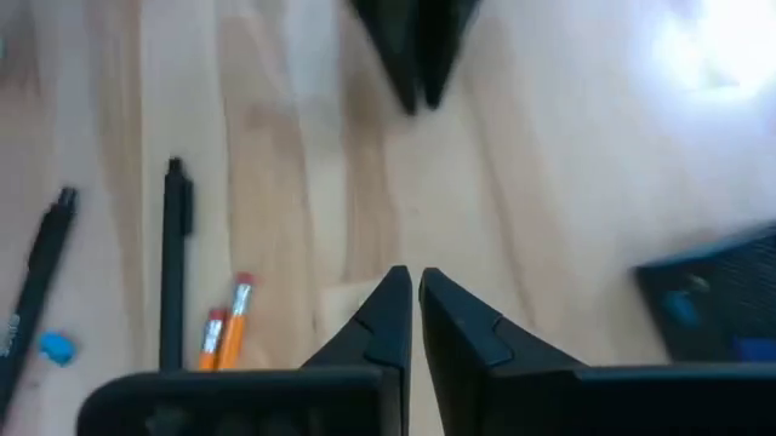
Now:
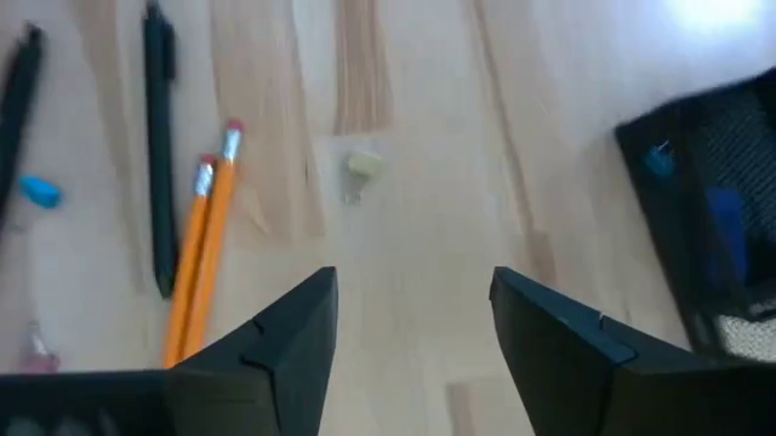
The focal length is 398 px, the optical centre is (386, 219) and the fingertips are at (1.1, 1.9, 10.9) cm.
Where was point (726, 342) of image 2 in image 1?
out of view
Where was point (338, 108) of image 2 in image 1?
[347, 257]
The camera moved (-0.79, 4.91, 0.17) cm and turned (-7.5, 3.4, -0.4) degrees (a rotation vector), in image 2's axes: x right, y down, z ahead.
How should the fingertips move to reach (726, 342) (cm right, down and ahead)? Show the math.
Same point in image 1: out of view, so can't triangulate
Estimated depth ≈ 20.1 cm
Right of the camera ≈ 17.5 cm
Down from the camera ≈ 6.3 cm
Offset = (right, down, depth) − fingertips = (17.5, 6.3, 20.1) − (1.1, 1.9, 10.9) = (16.4, 4.4, 9.2) cm
Between the fingers? no
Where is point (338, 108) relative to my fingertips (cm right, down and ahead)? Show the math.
Same point in image 1: (347, 257)
Lens distortion: small
With the camera's turn undone = (347, 257) rotated by (7.5, -3.4, 0.4) degrees = (323, 204)
Parallax in y = 204 − 108 = 96 px
Pixels from centre = 204 − 219 = -15 px
Depth = (focal length × move down − pixels from centre × move ahead) ÷ parallax = (398 × 4.91 − (-15) × 0.17) ÷ 96 = (1954.18 − (-2.55)) ÷ 96 = 1956.73 ÷ 96 = 20.4 cm
Right of the camera = (x − centre x) × depth ÷ focal length = (338 − 386) × 20.4 ÷ 398 = -2.5 cm
Down from the camera = (y − centre y) × depth ÷ focal length = (108 − 219) × 20.4 ÷ 398 = -5.7 cm
Offset = (right, down, depth) − fingertips = (-2.5, -5.7, 20.4) − (1.1, 1.9, 10.9) = (-3.6, -7.6, 9.5) cm
Between the fingers? no
